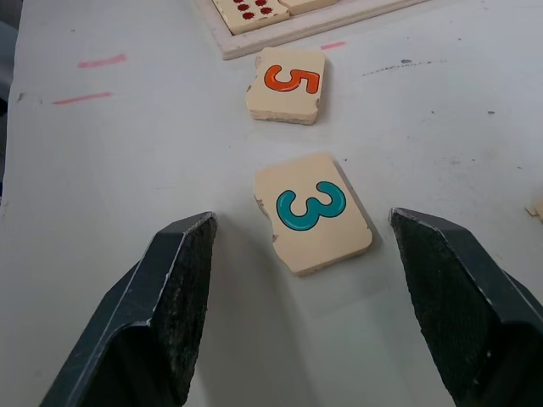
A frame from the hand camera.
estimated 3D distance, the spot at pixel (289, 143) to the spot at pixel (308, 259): 4.5 centimetres
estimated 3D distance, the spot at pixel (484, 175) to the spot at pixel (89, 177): 13.5 centimetres
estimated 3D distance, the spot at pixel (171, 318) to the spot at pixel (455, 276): 5.9 centimetres
